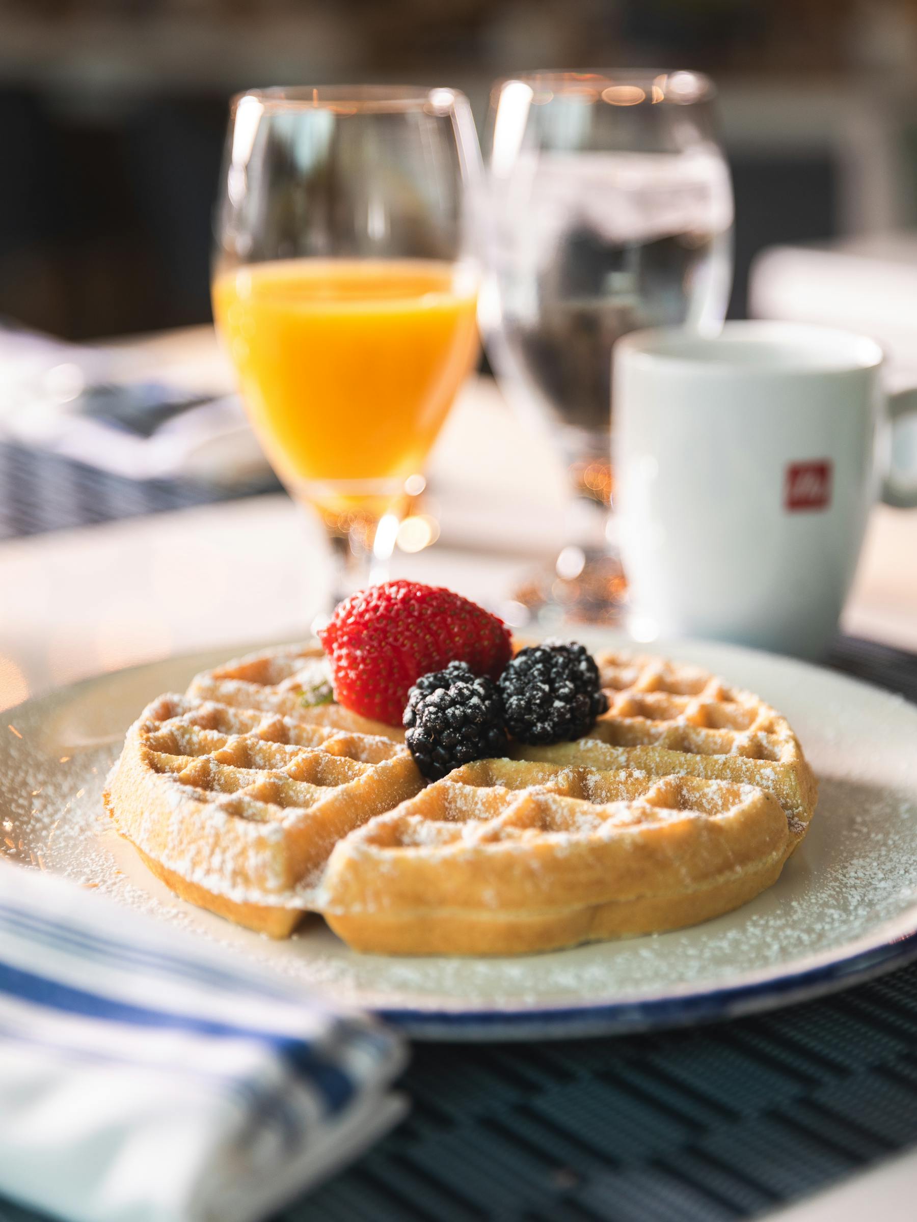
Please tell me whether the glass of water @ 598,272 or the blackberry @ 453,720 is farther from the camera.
The glass of water.
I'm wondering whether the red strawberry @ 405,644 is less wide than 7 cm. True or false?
True.
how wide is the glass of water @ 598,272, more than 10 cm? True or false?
False.
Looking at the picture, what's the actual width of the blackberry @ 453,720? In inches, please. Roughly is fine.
Approx. 1 in.
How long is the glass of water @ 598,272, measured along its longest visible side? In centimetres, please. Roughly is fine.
Approx. 17 cm.
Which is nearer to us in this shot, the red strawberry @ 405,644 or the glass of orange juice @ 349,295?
The red strawberry.
